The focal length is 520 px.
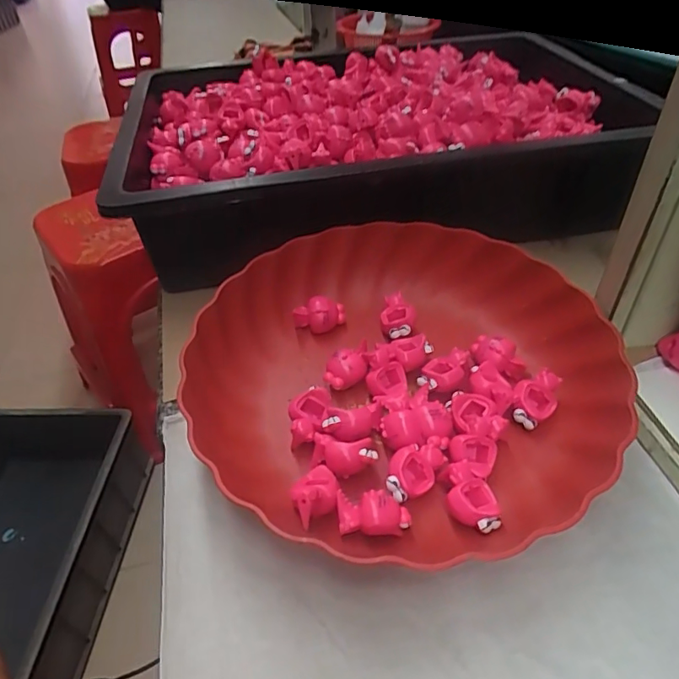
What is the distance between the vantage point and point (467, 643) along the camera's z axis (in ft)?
0.759

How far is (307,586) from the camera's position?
25.2cm

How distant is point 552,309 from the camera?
34.3 centimetres

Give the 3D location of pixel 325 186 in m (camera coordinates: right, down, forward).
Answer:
(-0.010, -0.106, 0.366)

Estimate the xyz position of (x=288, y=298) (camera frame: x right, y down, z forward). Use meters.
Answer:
(-0.036, -0.029, 0.371)

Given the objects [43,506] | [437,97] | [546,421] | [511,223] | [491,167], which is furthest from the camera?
[43,506]

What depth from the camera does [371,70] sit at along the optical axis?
1.705 feet

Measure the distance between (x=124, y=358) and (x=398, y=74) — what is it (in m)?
0.966

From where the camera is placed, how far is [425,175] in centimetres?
37.0

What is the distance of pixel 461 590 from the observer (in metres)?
0.252

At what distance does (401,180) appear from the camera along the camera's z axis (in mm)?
372

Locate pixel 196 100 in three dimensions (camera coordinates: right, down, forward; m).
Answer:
(-0.141, -0.235, 0.517)

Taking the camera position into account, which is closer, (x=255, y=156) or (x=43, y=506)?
(x=255, y=156)

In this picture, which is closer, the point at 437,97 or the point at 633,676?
the point at 633,676

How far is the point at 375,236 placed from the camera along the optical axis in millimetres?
389

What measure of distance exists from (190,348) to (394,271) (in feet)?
0.537

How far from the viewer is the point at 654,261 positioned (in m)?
0.283

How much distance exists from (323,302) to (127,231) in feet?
2.583

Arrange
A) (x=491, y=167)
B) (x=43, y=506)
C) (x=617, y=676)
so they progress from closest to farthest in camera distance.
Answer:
(x=617, y=676)
(x=491, y=167)
(x=43, y=506)

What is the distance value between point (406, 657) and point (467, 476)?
8.9 centimetres

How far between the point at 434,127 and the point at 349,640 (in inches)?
14.15

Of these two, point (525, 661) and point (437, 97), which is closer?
point (525, 661)

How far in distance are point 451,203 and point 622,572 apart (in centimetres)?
25.5
